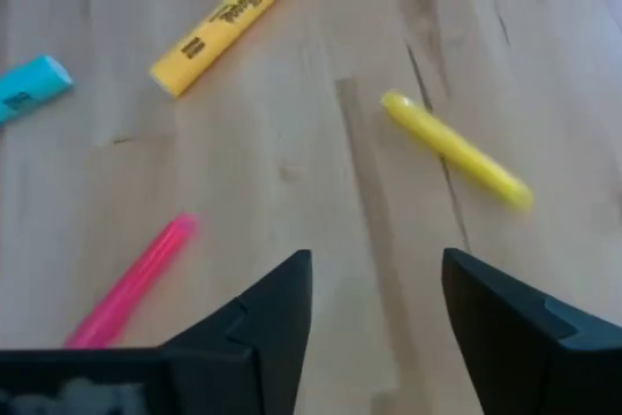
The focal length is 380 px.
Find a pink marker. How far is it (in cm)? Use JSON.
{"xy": [96, 333], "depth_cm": 16.8}
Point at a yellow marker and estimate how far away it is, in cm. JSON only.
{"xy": [445, 140], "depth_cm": 18.8}
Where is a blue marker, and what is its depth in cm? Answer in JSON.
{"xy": [37, 80], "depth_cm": 19.1}
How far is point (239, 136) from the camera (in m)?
0.20
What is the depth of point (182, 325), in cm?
17.3
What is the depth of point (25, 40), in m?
0.21
